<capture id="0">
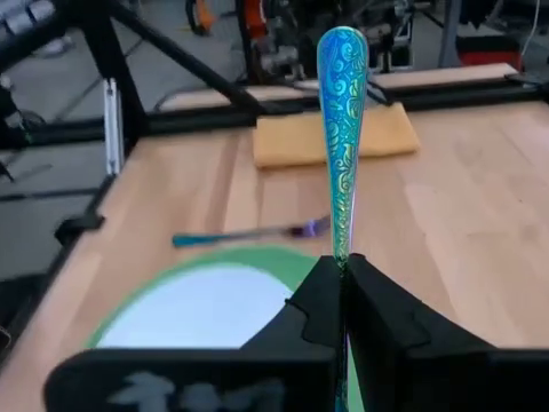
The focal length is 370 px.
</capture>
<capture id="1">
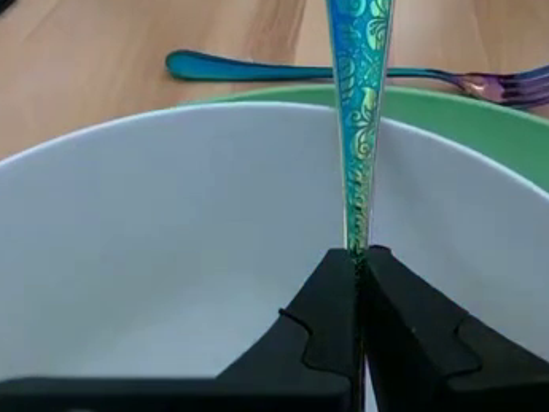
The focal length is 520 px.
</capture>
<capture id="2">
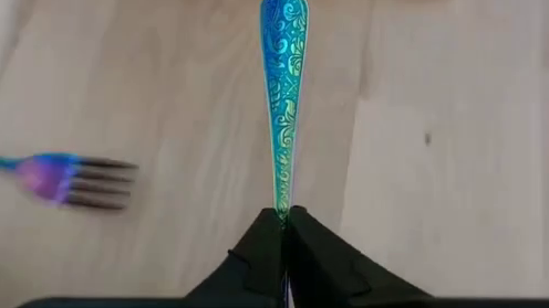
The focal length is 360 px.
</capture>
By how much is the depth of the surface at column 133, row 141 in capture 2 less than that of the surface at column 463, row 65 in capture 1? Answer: 6.4 centimetres
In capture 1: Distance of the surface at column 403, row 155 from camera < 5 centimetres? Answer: no
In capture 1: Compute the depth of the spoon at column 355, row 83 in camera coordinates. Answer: 10.8 centimetres
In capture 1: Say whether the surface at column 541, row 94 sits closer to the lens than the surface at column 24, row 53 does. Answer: yes
